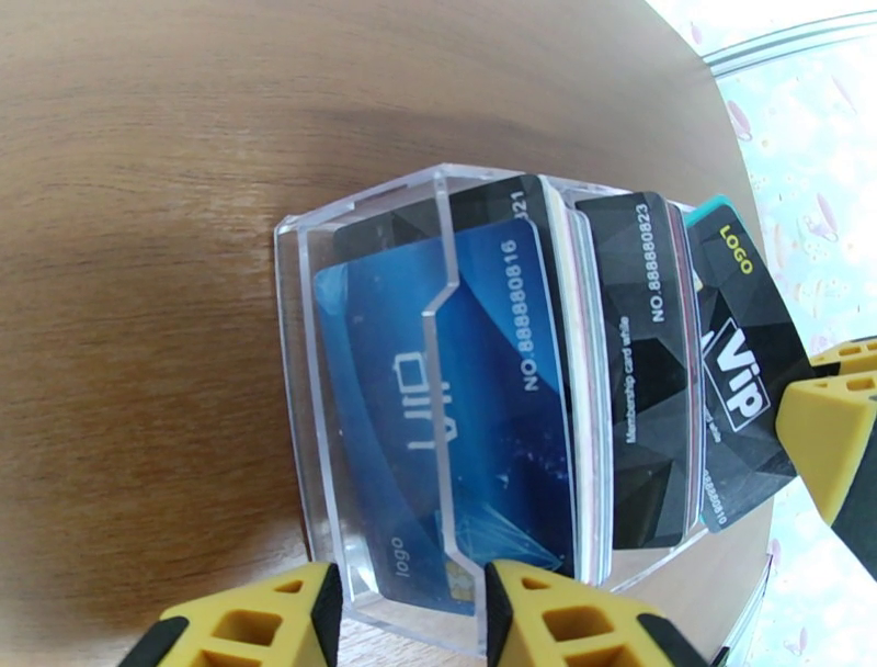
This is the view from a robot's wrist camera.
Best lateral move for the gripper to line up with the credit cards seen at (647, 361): right.
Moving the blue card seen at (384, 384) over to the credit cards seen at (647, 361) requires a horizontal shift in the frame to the right.
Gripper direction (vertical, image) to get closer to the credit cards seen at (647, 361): up.
